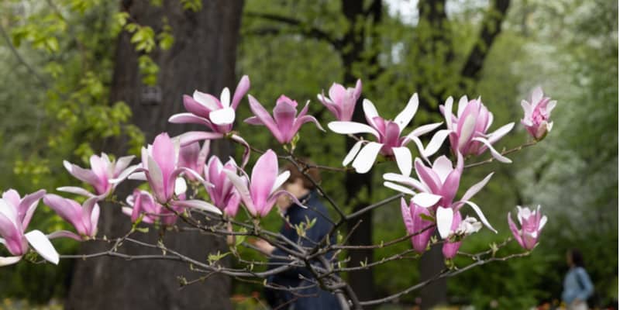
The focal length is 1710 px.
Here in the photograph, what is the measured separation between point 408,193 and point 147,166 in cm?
65

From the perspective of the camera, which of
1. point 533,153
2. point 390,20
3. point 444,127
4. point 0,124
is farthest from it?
point 533,153

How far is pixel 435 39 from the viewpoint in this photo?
77.7 feet

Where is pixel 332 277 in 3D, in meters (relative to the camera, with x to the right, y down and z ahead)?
(0.07, 0.36, 5.05)

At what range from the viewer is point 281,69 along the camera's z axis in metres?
29.0

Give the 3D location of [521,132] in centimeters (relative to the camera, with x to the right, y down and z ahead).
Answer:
(617, -65, 5003)

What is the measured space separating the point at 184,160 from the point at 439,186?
94 cm

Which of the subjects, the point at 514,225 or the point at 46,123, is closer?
the point at 514,225

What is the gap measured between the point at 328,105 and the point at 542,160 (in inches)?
1475

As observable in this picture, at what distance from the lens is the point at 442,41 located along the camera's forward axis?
78.1 feet

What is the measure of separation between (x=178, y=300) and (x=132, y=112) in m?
1.54

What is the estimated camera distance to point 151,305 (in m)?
12.7

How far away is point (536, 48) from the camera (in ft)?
139

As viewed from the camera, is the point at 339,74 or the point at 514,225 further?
the point at 339,74

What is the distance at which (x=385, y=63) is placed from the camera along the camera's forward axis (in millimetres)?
29234

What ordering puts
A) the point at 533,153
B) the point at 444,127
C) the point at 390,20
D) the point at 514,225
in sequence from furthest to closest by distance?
1. the point at 533,153
2. the point at 390,20
3. the point at 444,127
4. the point at 514,225

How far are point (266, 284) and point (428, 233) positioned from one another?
2.45 ft

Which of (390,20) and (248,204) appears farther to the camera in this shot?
(390,20)

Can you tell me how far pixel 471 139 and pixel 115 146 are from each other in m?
8.77

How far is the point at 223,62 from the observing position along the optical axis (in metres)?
13.6

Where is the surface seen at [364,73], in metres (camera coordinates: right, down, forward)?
(0.76, -1.13, 23.75)

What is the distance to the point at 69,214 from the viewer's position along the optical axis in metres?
4.70

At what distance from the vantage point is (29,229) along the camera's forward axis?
1025 inches
